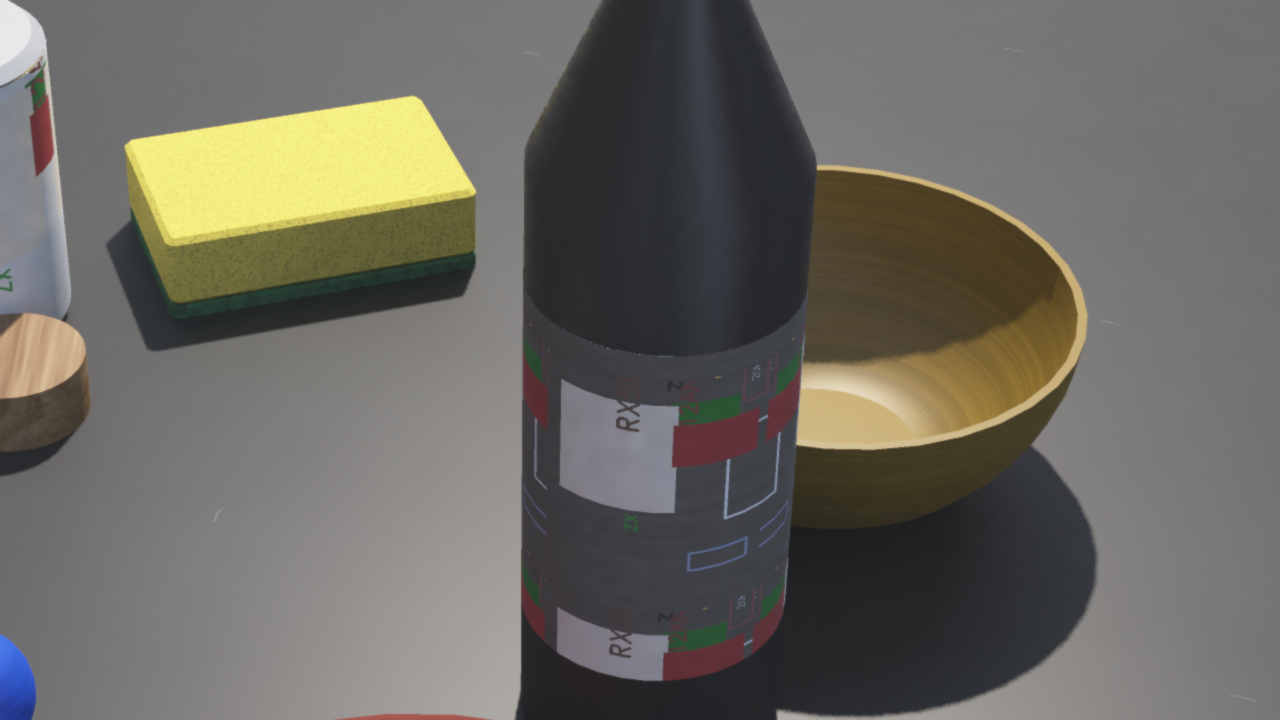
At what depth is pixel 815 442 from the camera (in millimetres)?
853

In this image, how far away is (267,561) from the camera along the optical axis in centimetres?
89.9

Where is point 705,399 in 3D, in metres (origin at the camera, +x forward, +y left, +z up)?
(0.745, -0.017, -0.010)

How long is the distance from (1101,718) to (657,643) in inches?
5.80

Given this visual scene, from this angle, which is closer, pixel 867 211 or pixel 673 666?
pixel 673 666

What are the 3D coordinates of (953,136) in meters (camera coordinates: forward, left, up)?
(1.125, -0.122, 0.087)

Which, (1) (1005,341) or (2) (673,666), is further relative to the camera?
(1) (1005,341)

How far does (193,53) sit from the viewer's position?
45.70 inches

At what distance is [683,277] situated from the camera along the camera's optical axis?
2.368 ft

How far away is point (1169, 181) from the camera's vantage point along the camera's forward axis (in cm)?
110.2

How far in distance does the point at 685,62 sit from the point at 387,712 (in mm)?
240

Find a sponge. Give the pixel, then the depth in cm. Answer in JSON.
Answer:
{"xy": [299, 206], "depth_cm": 100.7}

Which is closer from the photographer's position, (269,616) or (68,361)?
(269,616)

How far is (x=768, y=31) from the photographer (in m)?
1.190

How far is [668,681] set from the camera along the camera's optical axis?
79.9 cm

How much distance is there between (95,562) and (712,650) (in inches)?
8.45

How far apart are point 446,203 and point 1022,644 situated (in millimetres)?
272

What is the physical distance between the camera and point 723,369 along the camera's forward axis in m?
0.742
